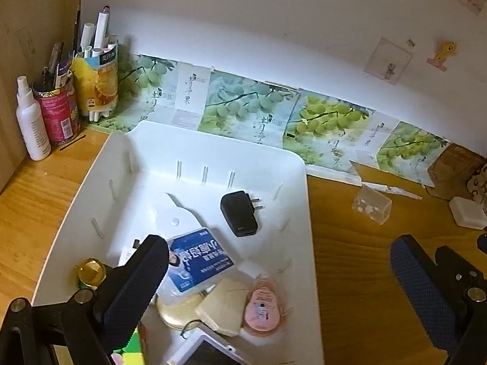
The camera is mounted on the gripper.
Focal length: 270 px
Would the black charger go between two walls 9 centimetres apart? Return JSON. Answer: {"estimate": true}
Is the black charger farther from the camera than the blue box, or is it the other way around? Return JSON. Answer: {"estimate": "black charger"}
I need to know which of the white bin and the colour cube is farther from the camera. Return JSON. Answer: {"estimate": "white bin"}
